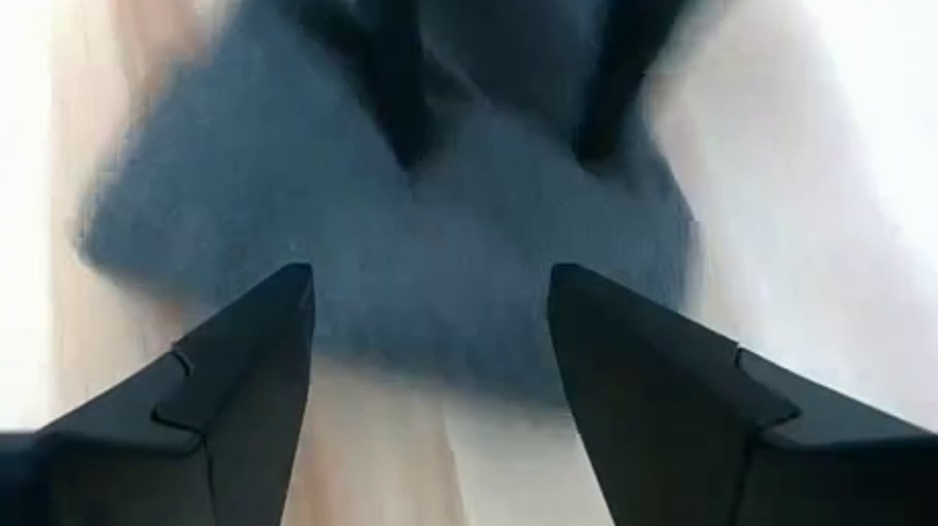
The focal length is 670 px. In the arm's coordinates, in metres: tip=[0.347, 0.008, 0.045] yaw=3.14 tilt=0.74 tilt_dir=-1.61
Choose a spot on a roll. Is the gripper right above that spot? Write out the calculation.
Roll: pixel (400, 224)
Where the gripper would land: (417, 341)
Offset right in the picture ≈ -0.004 m
Offset up in the picture ≈ 0.027 m
Picture right, in the arm's axes = (cos(yaw), sin(yaw)) = (cos(3.14), sin(3.14)) = (-1.000, 0.002)
Picture up, in the arm's axes = (-sin(yaw), cos(yaw)) = (-0.002, -1.000)
Move = offset right × picture right + offset up × picture up = -0.004 × (-1.000, 0.002) + 0.027 × (-0.002, -1.000) = (0.004, -0.027) m
Target = tip + move = (0.347, 0.008) + (0.004, -0.027) = (0.351, -0.019) m
Distance to move = √(0.004² + (-0.027)²) = 0.027 m
Lined up (within 0.02 m)? 0.027 ≥ 0.02, so no
